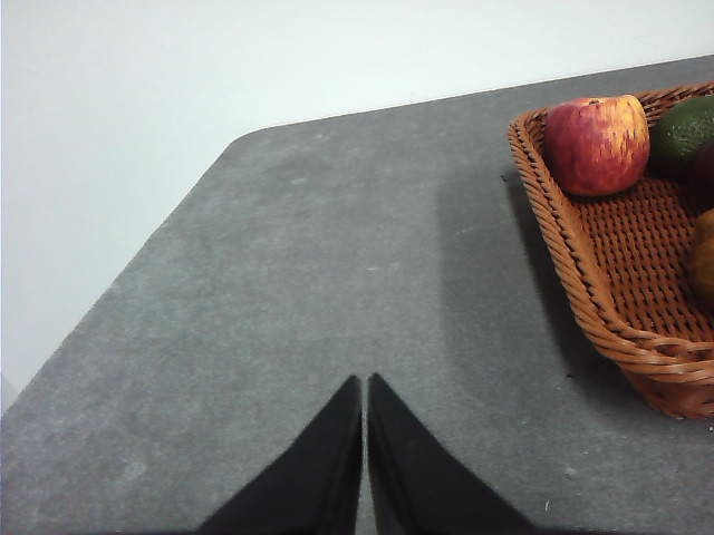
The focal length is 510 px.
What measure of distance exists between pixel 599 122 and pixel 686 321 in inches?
5.82

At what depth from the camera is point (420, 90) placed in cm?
69.0

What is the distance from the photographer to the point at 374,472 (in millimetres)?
116

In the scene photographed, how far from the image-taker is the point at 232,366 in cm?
31.7

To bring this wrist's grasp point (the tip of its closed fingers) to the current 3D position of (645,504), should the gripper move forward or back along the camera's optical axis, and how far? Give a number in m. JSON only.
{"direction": "forward", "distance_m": 0.079}

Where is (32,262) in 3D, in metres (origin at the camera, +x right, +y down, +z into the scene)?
(-0.568, -0.010, 0.871)

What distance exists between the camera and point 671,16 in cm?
62.0

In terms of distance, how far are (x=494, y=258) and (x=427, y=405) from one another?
0.452 feet

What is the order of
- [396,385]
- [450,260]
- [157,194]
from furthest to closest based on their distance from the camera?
[157,194], [450,260], [396,385]

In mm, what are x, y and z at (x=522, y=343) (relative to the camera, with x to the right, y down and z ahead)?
(89, 43, 287)

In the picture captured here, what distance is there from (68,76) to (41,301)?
1.341 ft

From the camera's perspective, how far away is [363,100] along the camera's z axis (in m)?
0.70

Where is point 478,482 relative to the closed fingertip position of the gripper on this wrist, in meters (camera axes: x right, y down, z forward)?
(0.016, 0.003, -0.046)

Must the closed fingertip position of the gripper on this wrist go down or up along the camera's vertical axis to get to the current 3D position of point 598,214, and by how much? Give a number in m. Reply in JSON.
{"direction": "up", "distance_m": 0.068}

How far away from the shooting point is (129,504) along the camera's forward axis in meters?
0.25

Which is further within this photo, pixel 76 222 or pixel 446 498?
pixel 76 222

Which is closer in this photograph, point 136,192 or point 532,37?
point 532,37

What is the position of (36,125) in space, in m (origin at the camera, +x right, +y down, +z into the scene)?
(-0.494, -0.215, 0.764)

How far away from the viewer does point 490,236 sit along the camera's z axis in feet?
1.26

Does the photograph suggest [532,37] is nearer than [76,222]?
Yes

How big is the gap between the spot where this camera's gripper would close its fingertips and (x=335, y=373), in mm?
176

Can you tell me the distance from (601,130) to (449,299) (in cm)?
15.3

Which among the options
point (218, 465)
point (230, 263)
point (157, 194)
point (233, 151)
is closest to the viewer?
point (218, 465)

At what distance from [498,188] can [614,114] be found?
121 millimetres

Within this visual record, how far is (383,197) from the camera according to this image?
0.48 metres

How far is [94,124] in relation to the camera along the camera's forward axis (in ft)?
2.49

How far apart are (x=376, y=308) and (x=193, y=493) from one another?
154mm
